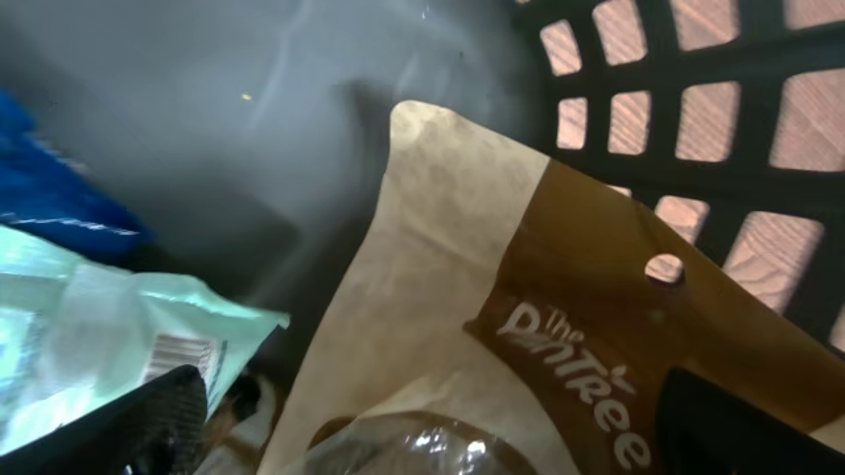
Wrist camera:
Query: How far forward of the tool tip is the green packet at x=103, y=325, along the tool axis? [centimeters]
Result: Approximately 1.6 centimeters.
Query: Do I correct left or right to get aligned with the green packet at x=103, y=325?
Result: From what I can see, left.
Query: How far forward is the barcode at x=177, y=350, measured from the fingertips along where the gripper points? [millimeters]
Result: Roughly 15 millimeters ahead of the tips.
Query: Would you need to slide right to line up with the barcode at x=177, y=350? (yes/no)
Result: no
